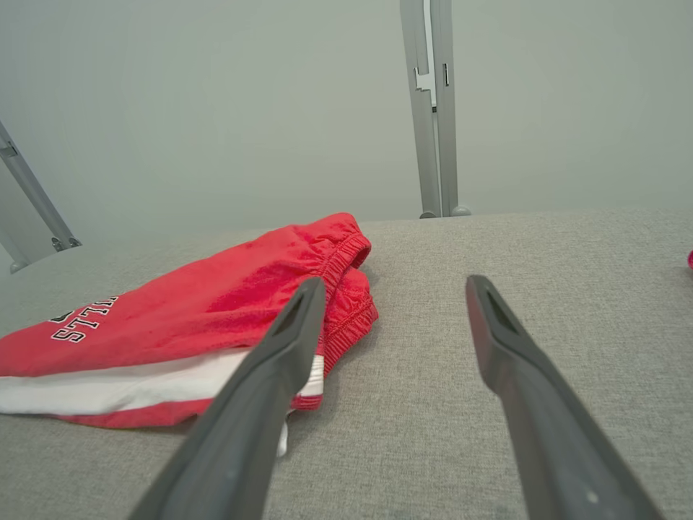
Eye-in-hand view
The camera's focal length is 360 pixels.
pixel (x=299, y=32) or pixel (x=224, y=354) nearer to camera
Pixel (x=224, y=354) is closest.
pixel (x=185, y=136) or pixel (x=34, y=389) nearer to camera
Pixel (x=34, y=389) is closest.
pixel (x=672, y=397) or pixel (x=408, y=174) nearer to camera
Pixel (x=672, y=397) is closest.
